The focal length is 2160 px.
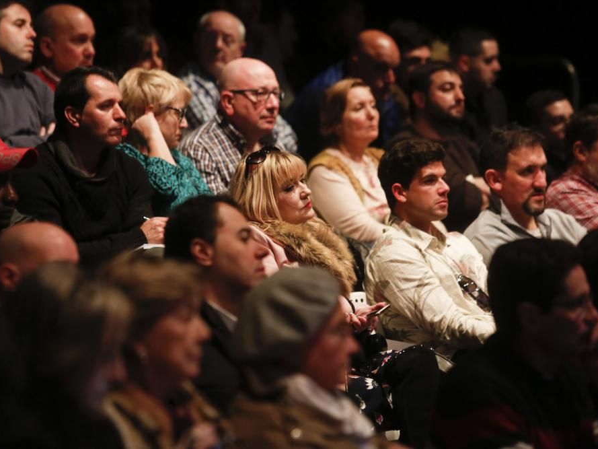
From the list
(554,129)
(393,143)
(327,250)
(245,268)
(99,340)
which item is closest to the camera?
(99,340)

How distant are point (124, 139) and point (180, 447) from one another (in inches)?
207

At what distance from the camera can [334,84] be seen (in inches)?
470

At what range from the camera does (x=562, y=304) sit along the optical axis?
19.5 feet

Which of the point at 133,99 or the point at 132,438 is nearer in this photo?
the point at 132,438

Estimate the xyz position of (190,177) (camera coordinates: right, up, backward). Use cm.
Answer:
(-49, 21, -971)

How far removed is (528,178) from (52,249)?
4444 millimetres

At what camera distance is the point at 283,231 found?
27.5 ft

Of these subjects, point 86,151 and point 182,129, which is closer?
point 86,151

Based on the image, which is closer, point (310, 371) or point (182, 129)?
point (310, 371)

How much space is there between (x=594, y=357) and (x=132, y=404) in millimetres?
1921

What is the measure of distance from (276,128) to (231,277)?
5.36 meters

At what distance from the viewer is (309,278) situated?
5.22 meters

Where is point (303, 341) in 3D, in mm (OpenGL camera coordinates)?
(9, -275, -5063)

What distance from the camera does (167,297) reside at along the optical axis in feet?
16.3

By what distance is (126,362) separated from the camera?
4935 millimetres

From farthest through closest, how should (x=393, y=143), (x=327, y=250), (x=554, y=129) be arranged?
1. (x=554, y=129)
2. (x=393, y=143)
3. (x=327, y=250)

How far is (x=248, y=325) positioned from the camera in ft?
16.7

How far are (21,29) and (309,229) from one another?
2336mm

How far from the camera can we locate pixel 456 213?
35.5 feet

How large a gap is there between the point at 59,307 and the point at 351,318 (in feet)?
10.9

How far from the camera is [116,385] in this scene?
15.9 feet

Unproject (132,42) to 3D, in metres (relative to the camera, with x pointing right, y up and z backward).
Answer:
(-0.88, 0.97, -11.45)
